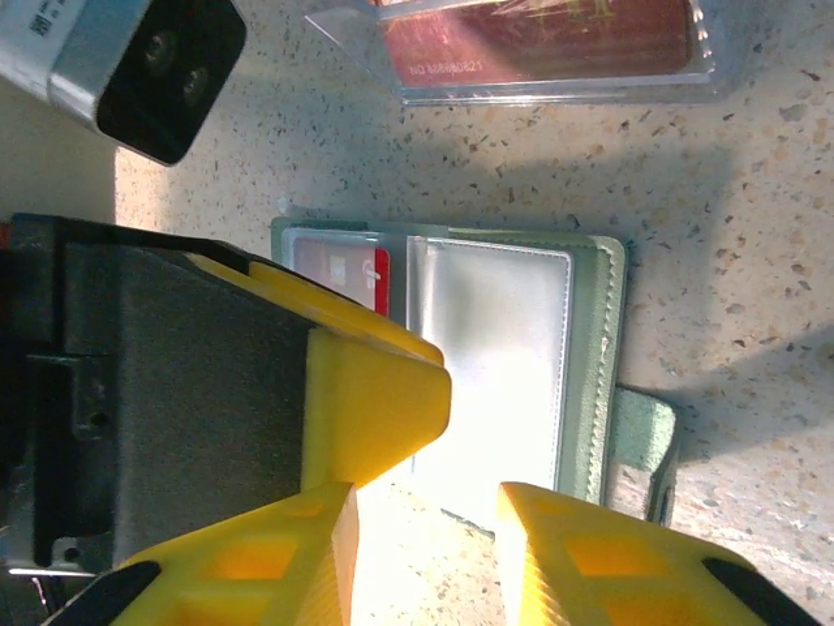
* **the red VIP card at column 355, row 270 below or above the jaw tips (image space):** above
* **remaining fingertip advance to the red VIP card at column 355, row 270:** 11 centimetres
